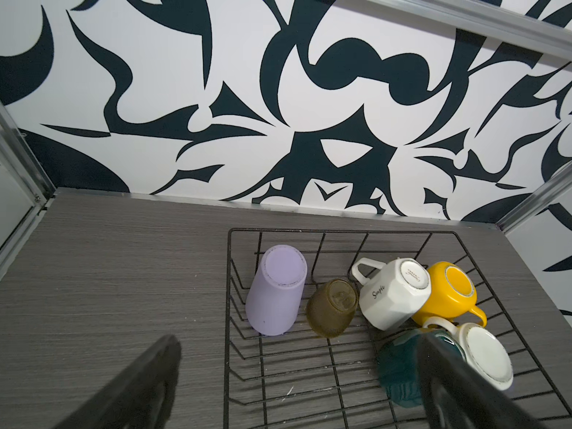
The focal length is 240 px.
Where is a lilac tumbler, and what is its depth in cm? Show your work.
Pixel: (275, 293)
Opposite edges: (252, 283), (301, 296)
Span in pixels = √((301 − 252)² + (296 − 283)²) = 51 px
Actual span ≈ 6.8 cm
Distance from the camera = focal length × actual span / span in pixels = 240 × 6.8 / 51 = 32.0 cm
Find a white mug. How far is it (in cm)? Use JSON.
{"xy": [394, 293], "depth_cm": 36.8}
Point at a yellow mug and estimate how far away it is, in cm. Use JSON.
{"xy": [451, 300], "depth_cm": 38.8}
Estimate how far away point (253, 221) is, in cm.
54.4
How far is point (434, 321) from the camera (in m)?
0.398
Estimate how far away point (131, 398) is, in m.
0.066
